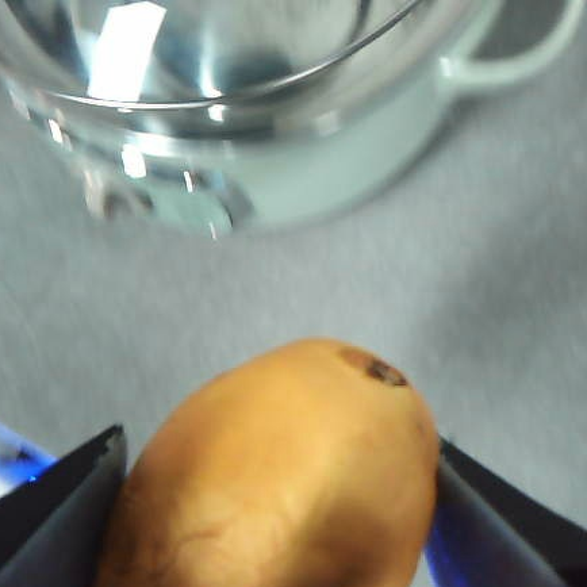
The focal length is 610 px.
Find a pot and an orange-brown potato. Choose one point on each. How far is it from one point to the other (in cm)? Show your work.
Pot: at (307, 162), depth ≈ 25.8 cm
Orange-brown potato: at (272, 501), depth ≈ 9.1 cm
Offset in the image plane ≈ 9.5 cm
Depth offset = 25.8 - 9.1 = 16.7 cm
Straight-line distance = √(offset in the image plane² + depth offset²) = √(9.5² + 16.7²) = 19.2 cm
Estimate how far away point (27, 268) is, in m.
0.381
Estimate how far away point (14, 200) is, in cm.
38.4
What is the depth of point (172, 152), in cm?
23.9
